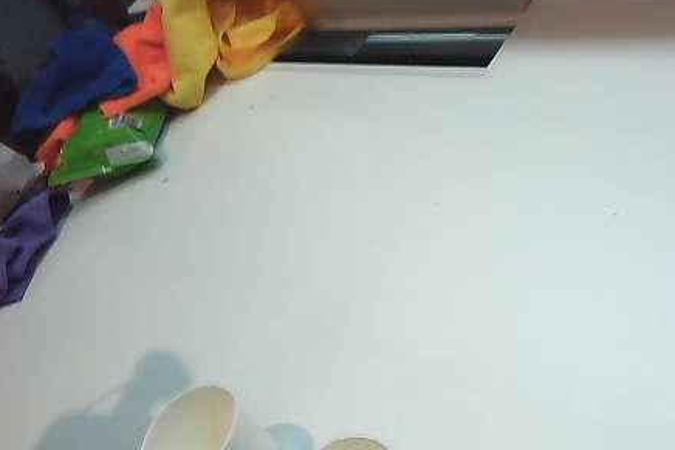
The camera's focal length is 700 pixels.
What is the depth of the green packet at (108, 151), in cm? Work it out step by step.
Real span ≈ 7.7 cm
Edge pixels: (103, 115), (112, 176)
Span in pixels = √((112 - 103)² + (176 - 115)²) = 62 px
Distance = focal length · real span / span in pixels = 700 · 7.7 / 62 = 86.9 cm
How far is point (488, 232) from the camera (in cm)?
58.7
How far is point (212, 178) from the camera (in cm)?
82.8
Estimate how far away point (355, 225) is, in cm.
66.5
